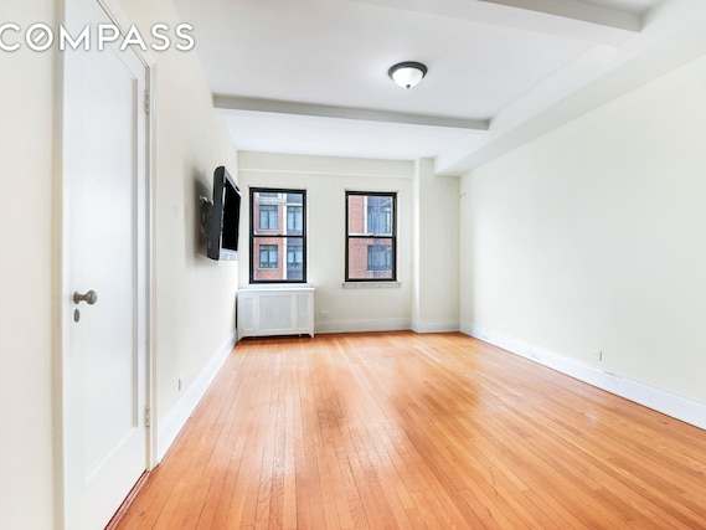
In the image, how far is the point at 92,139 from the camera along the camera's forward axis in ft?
4.90

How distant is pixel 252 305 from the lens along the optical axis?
17.7 ft

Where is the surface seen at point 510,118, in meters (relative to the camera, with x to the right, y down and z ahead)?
(1.73, -1.60, 3.90)

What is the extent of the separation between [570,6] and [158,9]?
8.42 feet

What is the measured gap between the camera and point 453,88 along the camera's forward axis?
3.56 metres

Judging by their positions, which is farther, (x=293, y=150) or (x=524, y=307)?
(x=293, y=150)

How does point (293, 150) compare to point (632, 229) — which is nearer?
point (632, 229)

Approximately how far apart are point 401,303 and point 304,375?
9.36ft

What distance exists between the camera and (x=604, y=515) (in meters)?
1.60

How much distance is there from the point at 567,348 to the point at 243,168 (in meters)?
4.99

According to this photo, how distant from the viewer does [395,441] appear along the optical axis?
7.62 feet

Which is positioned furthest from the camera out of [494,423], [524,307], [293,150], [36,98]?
[293,150]

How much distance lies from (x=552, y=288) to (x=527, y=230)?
81 cm

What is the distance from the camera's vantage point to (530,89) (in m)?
3.53

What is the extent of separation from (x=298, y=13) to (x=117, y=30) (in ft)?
4.13

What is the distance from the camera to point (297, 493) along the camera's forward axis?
1.82m

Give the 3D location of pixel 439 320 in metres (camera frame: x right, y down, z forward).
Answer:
(1.44, 0.92, 5.93)

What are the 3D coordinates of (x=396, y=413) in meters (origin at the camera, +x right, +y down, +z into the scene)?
(0.33, 1.13, 2.74)

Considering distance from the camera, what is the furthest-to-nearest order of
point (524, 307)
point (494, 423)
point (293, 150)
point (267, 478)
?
1. point (293, 150)
2. point (524, 307)
3. point (494, 423)
4. point (267, 478)

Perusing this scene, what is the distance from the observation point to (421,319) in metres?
5.85

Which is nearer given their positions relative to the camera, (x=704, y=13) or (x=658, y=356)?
(x=704, y=13)

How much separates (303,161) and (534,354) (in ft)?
14.2

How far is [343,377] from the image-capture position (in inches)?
143
